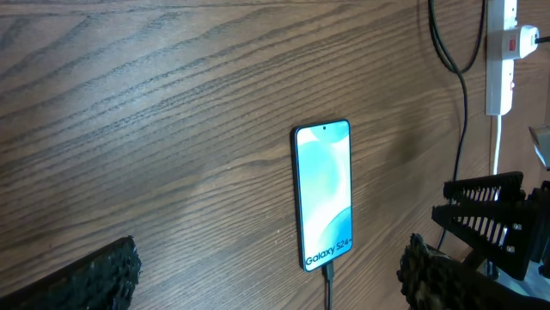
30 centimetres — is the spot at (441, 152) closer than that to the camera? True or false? False.
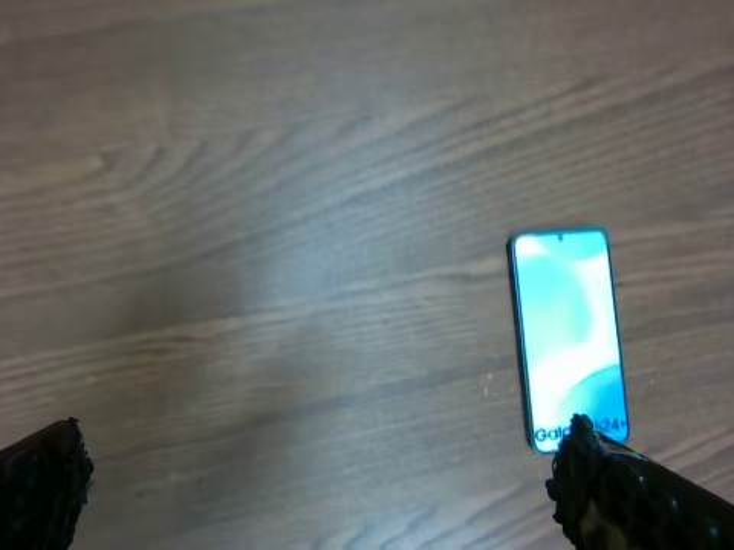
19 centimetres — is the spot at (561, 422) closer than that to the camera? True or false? False.
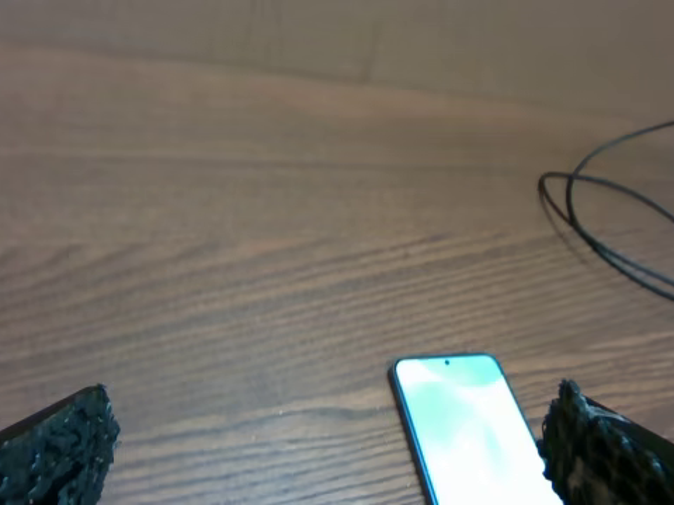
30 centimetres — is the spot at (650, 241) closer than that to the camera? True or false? False.
